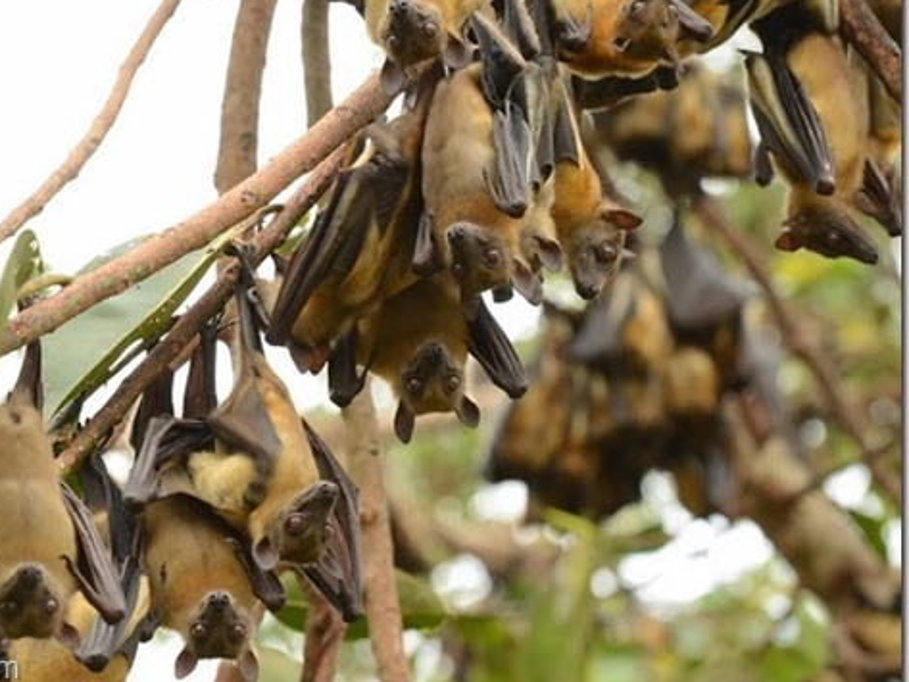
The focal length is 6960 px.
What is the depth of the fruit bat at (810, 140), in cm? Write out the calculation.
Opposite edges: (791, 24), (833, 258)
Actual size ≈ 17.5 cm
Apparent size = √((833 - 791)² + (258 - 24)²) = 238 px
Depth = focal length × actual size / apparent size = 6960 × 17.5 / 238 = 511.8 cm
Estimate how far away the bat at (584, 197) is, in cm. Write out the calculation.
Opposite edges: (554, 88), (622, 260)
Actual size ≈ 12.8 cm
Apparent size = √((622 - 554)² + (260 - 88)²) = 185 px
Depth = focal length × actual size / apparent size = 6960 × 12.8 / 185 = 481.6 cm
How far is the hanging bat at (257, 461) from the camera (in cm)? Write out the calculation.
Opposite edges: (126, 483), (364, 612)
Actual size ≈ 18.7 cm
Apparent size = √((364 - 126)² + (612 - 483)²) = 271 px
Depth = focal length × actual size / apparent size = 6960 × 18.7 / 271 = 480.3 cm
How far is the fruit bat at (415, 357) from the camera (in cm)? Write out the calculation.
Opposite edges: (335, 404), (486, 303)
Actual size ≈ 12.6 cm
Apparent size = √((486 - 335)² + (404 - 303)²) = 182 px
Depth = focal length × actual size / apparent size = 6960 × 12.6 / 182 = 481.8 cm
